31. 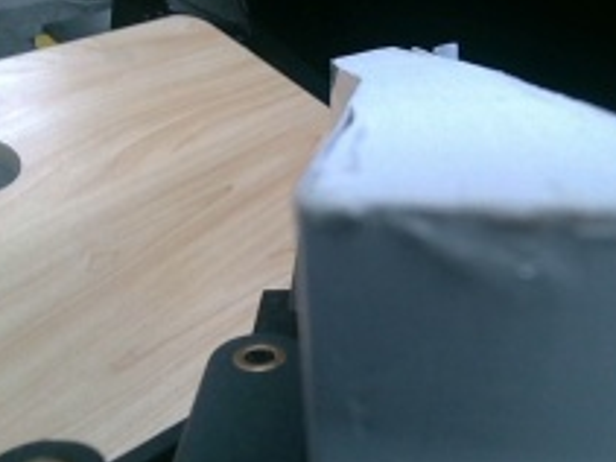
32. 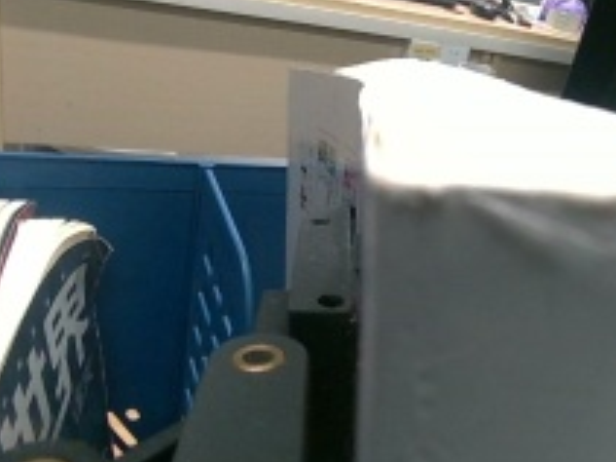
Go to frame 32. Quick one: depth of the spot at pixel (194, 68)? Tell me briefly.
Maybe 1451 mm.
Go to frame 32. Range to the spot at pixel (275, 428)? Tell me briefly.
Depth: 70 mm.
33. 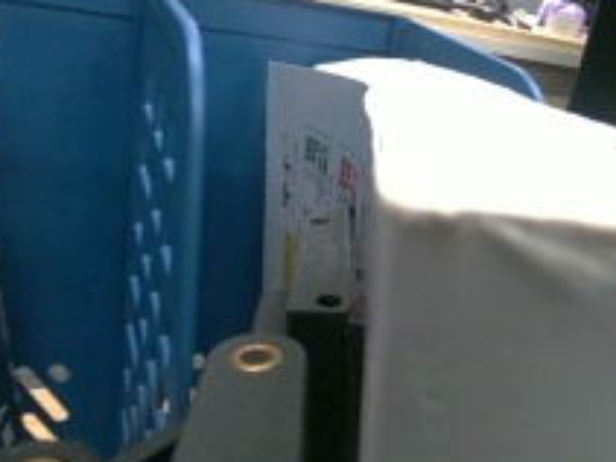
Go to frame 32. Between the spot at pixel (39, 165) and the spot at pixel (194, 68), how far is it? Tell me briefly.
Straight line: 1266 mm.
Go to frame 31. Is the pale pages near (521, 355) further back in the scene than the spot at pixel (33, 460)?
no
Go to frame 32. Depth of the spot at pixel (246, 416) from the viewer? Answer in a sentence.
I'd say 72 mm.
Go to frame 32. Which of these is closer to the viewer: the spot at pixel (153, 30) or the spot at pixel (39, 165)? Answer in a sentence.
It looks like the spot at pixel (39, 165) is nearer.
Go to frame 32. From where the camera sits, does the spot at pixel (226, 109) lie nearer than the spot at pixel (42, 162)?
no
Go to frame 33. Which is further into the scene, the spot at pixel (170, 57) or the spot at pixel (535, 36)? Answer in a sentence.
It would be the spot at pixel (535, 36).
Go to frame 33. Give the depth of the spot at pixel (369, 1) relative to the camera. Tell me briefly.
1529 mm.
